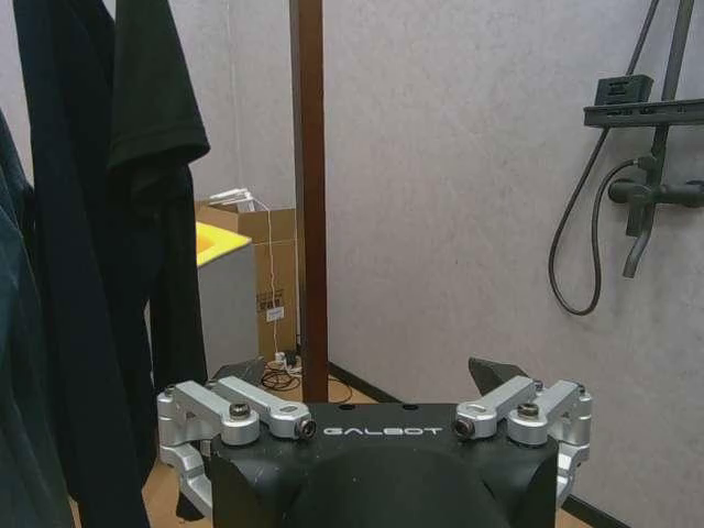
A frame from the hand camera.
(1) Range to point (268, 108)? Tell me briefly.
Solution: 6.7 feet from the camera.
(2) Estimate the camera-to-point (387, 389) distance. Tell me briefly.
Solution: About 5.8 feet.
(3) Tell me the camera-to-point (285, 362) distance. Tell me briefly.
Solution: It's 6.6 feet away.
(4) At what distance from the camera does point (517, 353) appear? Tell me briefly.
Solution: 4.2 feet from the camera.
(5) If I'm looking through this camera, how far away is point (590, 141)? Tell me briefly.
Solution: Depth: 3.5 feet.
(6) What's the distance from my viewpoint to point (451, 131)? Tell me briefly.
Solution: 4.4 feet or so.
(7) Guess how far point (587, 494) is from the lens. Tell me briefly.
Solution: That's 3.9 feet.
